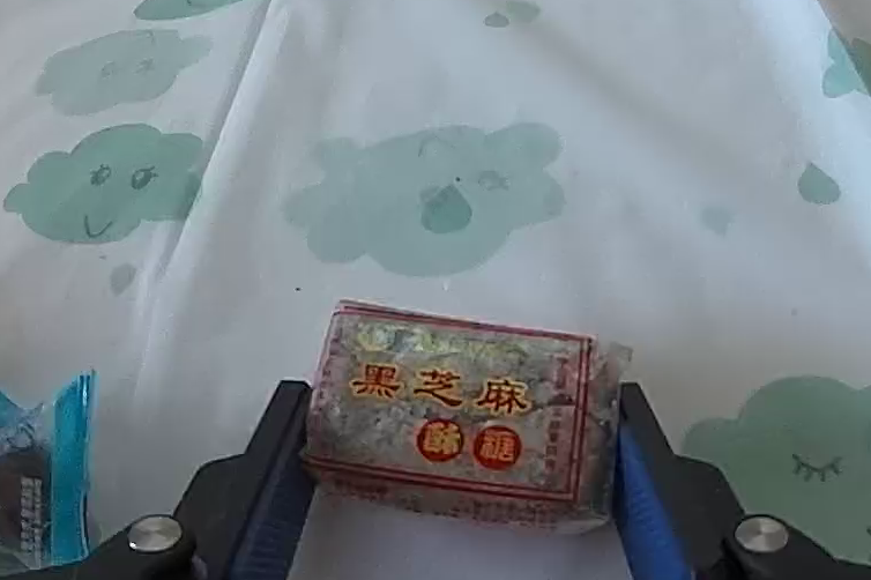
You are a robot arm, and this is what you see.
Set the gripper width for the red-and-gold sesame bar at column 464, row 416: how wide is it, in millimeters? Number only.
31

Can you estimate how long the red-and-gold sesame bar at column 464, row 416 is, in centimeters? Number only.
4.7

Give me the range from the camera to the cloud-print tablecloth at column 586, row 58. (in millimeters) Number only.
196

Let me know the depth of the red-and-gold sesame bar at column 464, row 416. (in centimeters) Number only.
10.6

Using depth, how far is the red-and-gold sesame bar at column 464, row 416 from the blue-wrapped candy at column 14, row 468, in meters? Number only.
0.082

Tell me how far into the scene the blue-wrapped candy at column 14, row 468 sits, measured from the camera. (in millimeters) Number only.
104

